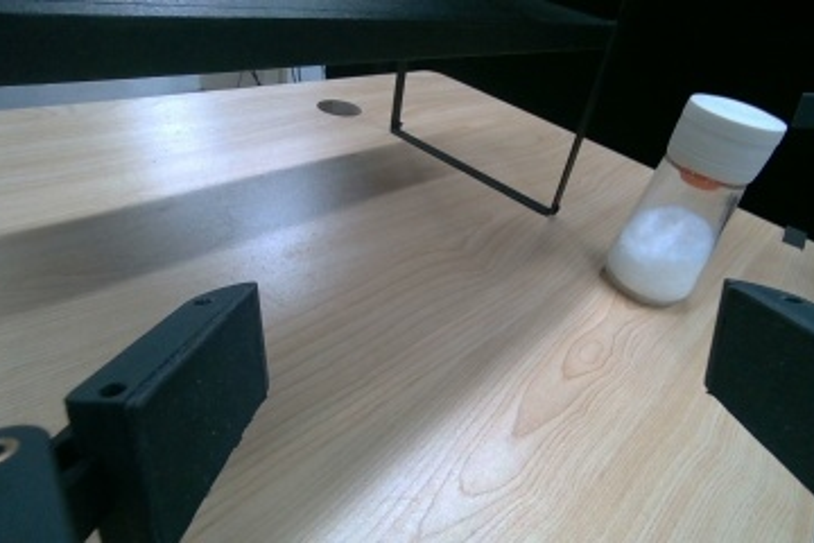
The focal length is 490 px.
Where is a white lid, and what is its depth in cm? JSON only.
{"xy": [722, 141], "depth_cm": 27.9}
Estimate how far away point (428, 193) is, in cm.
43.5
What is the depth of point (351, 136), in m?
0.505
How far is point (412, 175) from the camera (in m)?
0.461
